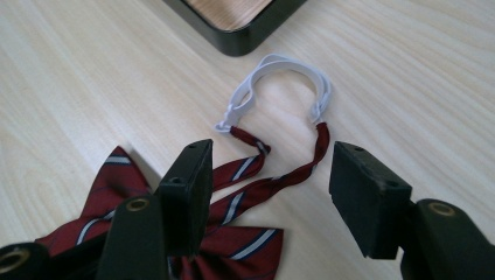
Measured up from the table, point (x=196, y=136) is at 0.0 centimetres.
